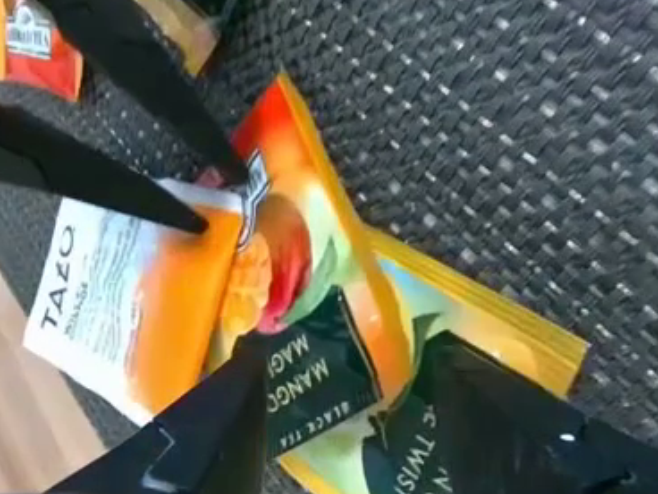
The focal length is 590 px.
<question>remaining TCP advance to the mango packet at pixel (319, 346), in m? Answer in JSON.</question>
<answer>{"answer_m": 0.02}</answer>
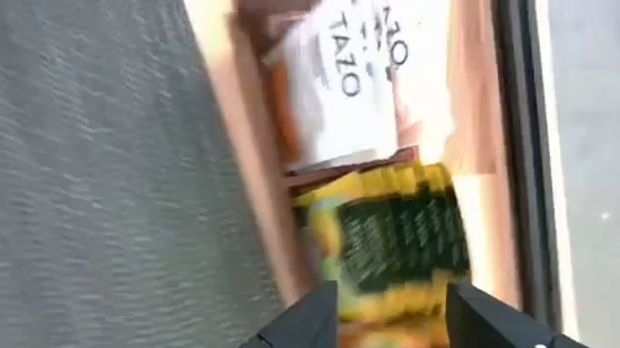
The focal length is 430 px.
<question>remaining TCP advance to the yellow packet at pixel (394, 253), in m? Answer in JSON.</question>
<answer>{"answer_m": 0.08}</answer>
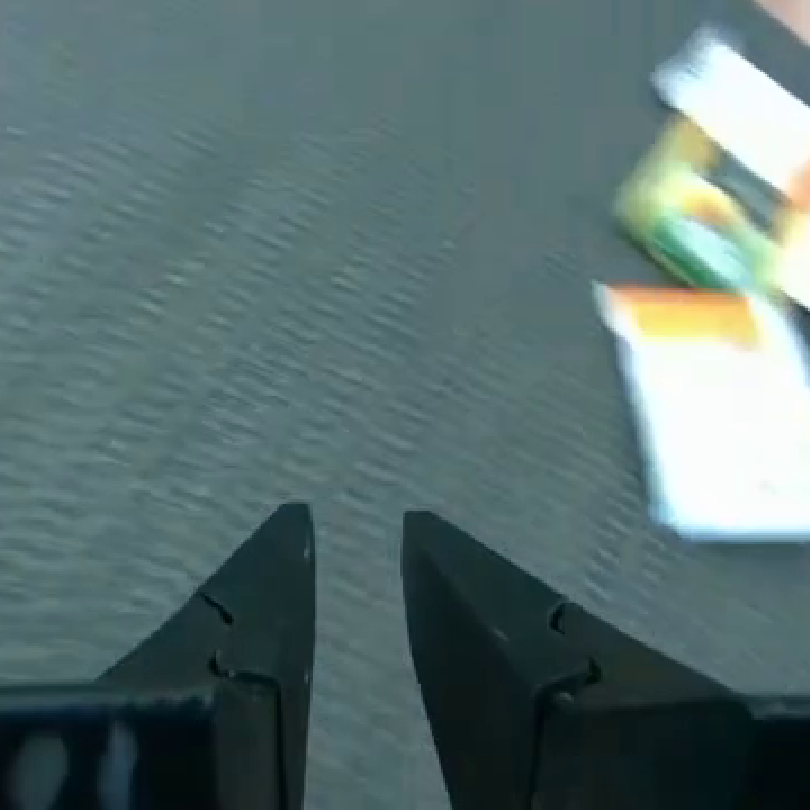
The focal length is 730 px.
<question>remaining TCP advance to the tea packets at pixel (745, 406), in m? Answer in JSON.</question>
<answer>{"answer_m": 0.12}</answer>
